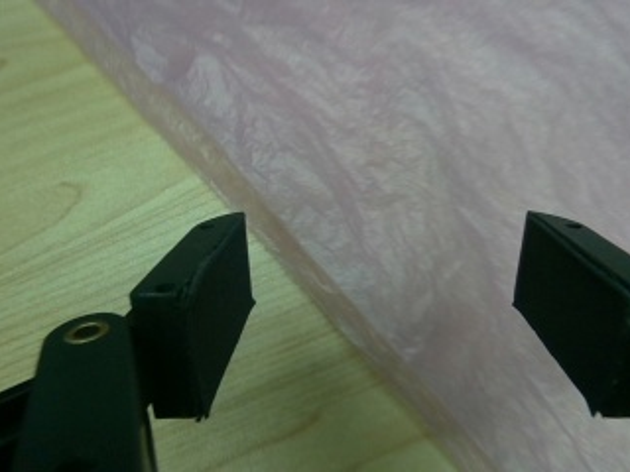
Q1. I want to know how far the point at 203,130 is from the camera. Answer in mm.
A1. About 154 millimetres.

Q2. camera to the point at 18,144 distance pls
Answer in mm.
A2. About 158 millimetres from the camera.

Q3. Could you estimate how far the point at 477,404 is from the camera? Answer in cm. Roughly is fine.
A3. About 12 centimetres.

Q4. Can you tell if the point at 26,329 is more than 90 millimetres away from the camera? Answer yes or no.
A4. Yes.

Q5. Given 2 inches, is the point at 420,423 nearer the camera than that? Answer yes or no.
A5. No.

